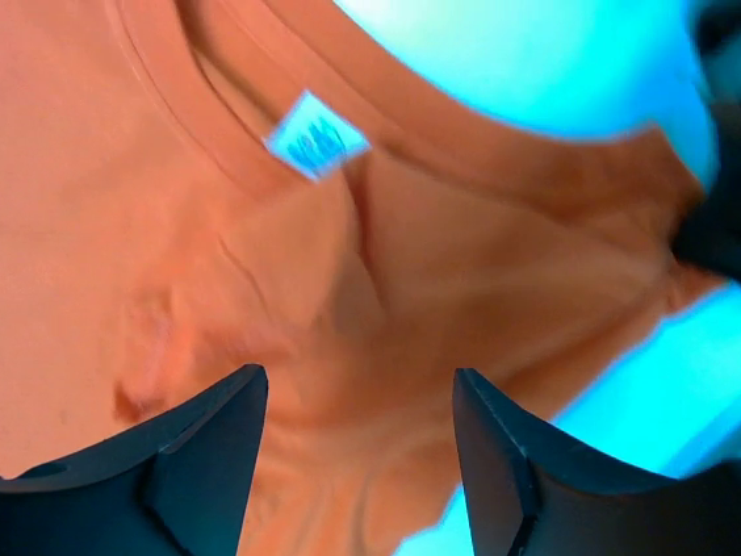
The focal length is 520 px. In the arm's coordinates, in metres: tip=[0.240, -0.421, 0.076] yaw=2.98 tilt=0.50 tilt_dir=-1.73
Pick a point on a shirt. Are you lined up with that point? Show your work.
Shirt: pixel (398, 250)
Where the gripper would land: (362, 310)
Error right in the image ≈ 0.014 m
Error up in the image ≈ 0.025 m
Image right, in the arm's axes = (cos(yaw), sin(yaw)) = (cos(2.98), sin(2.98)) = (-0.987, 0.161)
Image up, in the arm's axes = (-sin(yaw), cos(yaw)) = (-0.161, -0.987)
Move = error right × image right + error up × image up = 0.014 × (-0.987, 0.161) + 0.025 × (-0.161, -0.987) = (-0.018, -0.022) m
Goal = tip + move = (0.240, -0.421) + (-0.018, -0.022) = (0.222, -0.443) m
Distance to move = √((-0.018)² + (-0.022)²) = 0.028 m
Lined up (within 0.02 m)? 0.028 ≥ 0.02, so no
